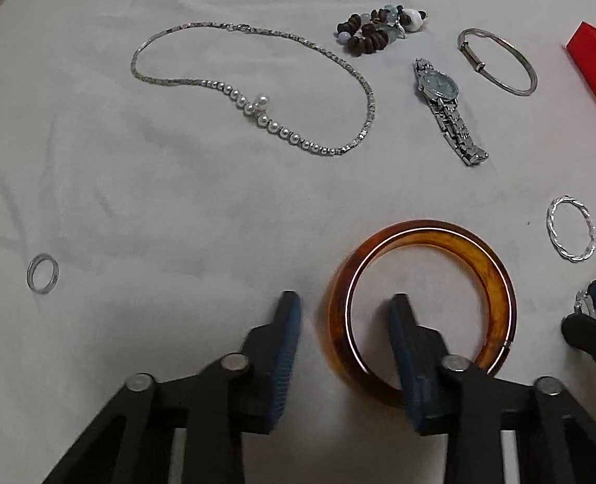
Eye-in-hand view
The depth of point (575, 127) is 15.3 cm.
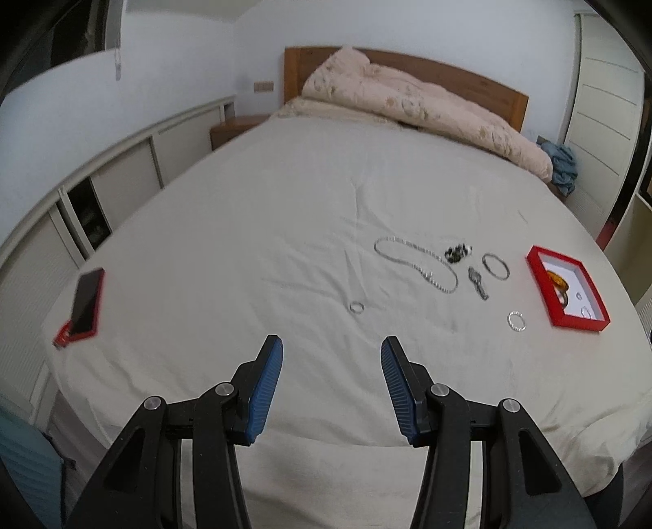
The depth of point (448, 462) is 4.6 cm.
